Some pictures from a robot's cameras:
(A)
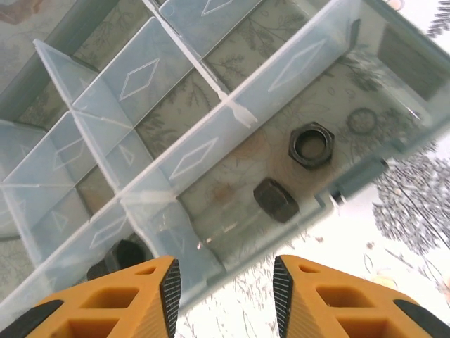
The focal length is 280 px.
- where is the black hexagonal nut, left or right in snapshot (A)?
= right
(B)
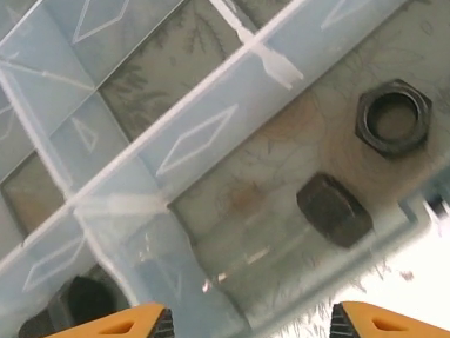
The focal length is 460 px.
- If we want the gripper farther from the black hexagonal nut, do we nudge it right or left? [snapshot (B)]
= left
